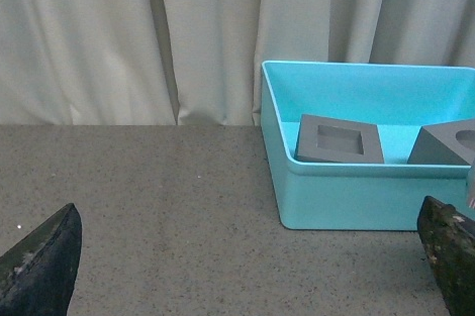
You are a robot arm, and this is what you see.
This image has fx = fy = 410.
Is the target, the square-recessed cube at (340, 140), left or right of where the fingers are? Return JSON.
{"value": "right"}
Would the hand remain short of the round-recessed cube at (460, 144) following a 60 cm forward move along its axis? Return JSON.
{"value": false}
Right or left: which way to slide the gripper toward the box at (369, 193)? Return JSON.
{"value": "right"}
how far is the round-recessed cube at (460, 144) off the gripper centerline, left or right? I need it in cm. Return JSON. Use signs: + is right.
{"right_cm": 27.8}
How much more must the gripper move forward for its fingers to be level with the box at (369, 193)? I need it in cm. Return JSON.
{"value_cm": 24.8}
